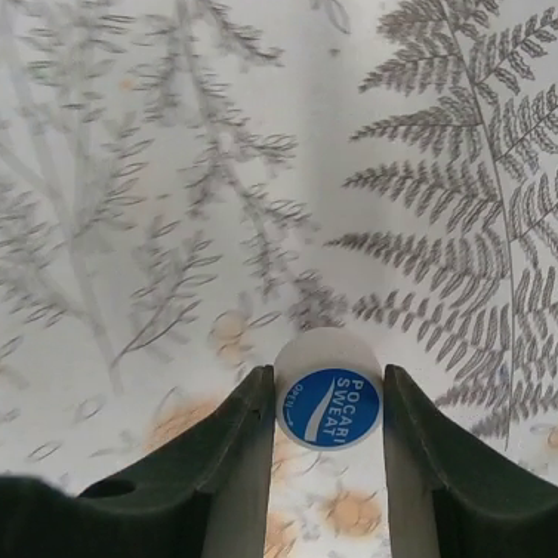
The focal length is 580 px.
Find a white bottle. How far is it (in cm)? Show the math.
Pixel: (329, 394)
Edges: (326, 327), (330, 448)
Span in pixels = sqrt((330 - 326)^2 + (448 - 327)^2) = 121 px
Actual span ≈ 3.1 cm
Depth = focal length * actual span / span in pixels = 580 * 3.1 / 121 = 14.9 cm
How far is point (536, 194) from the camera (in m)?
0.167
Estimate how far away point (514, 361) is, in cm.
19.0
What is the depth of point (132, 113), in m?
0.151
